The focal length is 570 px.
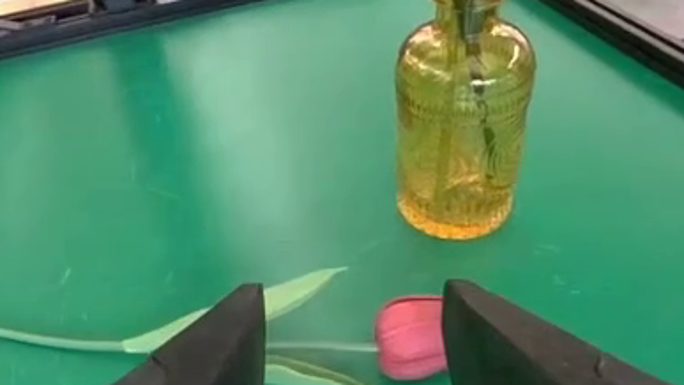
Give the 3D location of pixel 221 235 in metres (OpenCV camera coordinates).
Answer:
(-0.070, 0.025, 0.325)

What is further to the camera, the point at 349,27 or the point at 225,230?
the point at 349,27

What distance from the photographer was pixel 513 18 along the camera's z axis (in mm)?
510

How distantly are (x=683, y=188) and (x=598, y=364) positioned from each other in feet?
1.00

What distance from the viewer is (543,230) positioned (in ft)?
1.03

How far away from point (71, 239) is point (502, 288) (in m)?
0.25

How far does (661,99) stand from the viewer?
0.40 meters

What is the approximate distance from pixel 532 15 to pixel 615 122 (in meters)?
0.16

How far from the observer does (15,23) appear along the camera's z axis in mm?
537

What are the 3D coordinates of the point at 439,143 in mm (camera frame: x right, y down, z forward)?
(44, -22, 270)

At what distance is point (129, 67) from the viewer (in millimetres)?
494

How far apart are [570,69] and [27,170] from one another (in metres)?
0.40

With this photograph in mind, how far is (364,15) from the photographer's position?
0.54 m

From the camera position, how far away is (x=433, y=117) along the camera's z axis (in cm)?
26.2

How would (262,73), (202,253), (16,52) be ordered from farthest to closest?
(16,52), (262,73), (202,253)

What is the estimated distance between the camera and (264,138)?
1.303 feet

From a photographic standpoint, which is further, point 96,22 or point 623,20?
point 96,22

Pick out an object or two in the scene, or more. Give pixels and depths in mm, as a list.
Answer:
- red bud (409, 338): 236 mm
